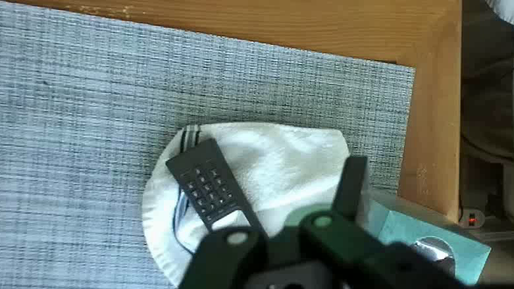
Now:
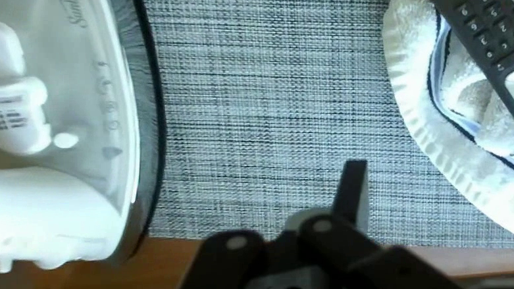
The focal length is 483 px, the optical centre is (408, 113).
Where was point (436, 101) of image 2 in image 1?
[177, 235]
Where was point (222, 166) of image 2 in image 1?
[10, 278]
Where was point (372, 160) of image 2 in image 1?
[128, 275]
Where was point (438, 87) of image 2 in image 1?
[178, 227]
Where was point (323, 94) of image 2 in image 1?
[99, 228]
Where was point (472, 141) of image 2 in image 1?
hidden
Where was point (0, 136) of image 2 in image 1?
out of view
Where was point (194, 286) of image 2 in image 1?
on the gripper
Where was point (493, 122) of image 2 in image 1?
hidden
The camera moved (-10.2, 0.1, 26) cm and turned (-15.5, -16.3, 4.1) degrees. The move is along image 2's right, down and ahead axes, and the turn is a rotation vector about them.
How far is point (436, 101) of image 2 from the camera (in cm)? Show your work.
In image 1: (177, 235)
Lens distortion: small
With the camera's turn undone = (177, 235) rotated by (15.5, 16.3, -4.1) degrees = (338, 106)
Disparity in x = 338 - 436 = -98 px
Pixels from centre = 338 - 408 = -70 px
Depth = (focal length * move right - pixels from centre * move ahead) / disparity = (483 * (-10.2) - (-70) * 26) / (-98) = (-4926.6 - (-1820)) / (-98) = -3106.6 / (-98) = 31.7 cm
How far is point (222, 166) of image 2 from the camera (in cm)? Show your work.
In image 1: (10, 278)
Lens distortion: small
With the camera's turn undone = (10, 278) rotated by (15.5, 16.3, -4.1) degrees = (220, 144)
Disparity in y = 144 - 166 = -22 px
Pixels from centre = 144 - 113 = 31 px
Depth = (focal length * move down - pixels from centre * move ahead) / disparity = (483 * 0.1 - 31 * 26) / (-22) = (48.3 - 806) / (-22) = -757.7 / (-22) = 34.4 cm
